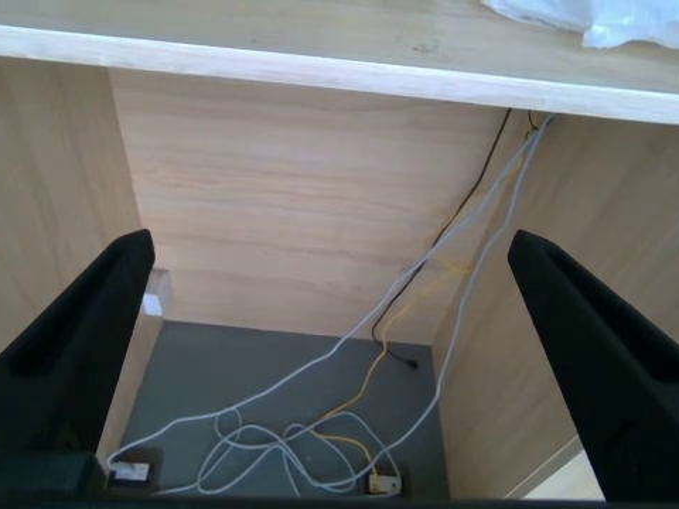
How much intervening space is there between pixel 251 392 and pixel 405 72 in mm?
1037

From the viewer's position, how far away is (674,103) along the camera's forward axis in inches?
10.04

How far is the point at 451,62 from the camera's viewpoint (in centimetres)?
25.1

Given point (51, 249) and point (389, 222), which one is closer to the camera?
point (51, 249)

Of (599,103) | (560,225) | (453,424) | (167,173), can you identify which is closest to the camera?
(599,103)

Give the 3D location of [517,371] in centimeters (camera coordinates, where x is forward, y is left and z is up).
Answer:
(83.5, -30.4, -20.2)

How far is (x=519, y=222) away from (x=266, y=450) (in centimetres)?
73.2

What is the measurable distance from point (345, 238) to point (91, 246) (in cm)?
51.3

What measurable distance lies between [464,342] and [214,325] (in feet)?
2.12

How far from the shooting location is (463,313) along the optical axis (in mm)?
1085

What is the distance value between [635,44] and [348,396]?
1.00m

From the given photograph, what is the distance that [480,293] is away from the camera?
1.01m

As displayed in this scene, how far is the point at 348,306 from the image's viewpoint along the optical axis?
1.20 metres

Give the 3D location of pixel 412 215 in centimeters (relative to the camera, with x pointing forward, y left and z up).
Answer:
(99.3, -14.8, 8.0)

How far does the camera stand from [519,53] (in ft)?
0.91

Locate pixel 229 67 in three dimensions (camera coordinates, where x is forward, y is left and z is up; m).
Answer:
(0.242, 0.057, 0.098)

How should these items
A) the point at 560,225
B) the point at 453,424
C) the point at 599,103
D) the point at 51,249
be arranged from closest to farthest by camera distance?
the point at 599,103 → the point at 51,249 → the point at 560,225 → the point at 453,424

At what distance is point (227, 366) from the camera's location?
118.9cm

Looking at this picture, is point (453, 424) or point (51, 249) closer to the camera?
point (51, 249)

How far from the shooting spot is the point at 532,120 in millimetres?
820

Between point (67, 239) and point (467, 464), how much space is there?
2.877ft

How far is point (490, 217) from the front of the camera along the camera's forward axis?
964 millimetres

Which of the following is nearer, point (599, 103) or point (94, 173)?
point (599, 103)
